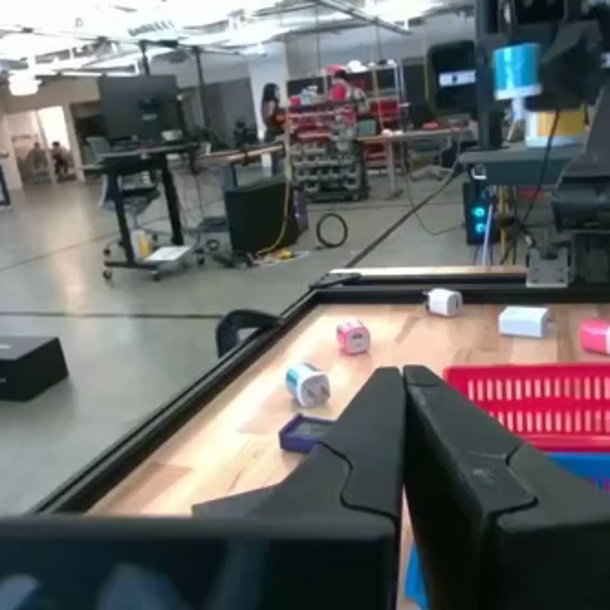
**how far between the red basket seen at [581, 407] and the monitor seen at [136, 98]
Answer in metres. Roughly is fine. Just the number.**
3.8

**Do you know how wide the monitor seen at [136, 98] is (metres)? Roughly is fine. Just the number.**
0.5

**Out of the red basket and the monitor seen at [136, 98], which is closer in?**
red basket

